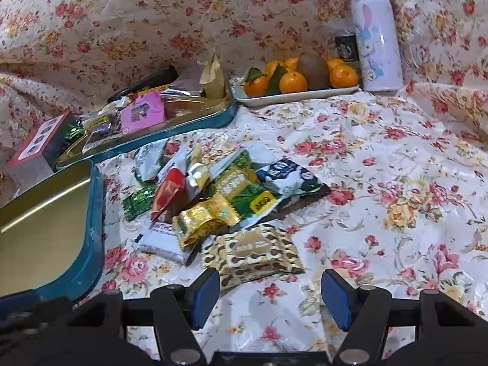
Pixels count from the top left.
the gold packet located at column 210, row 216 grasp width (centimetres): 2.6
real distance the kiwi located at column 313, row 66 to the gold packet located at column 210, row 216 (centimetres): 30.0
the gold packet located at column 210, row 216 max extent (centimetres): 5.0
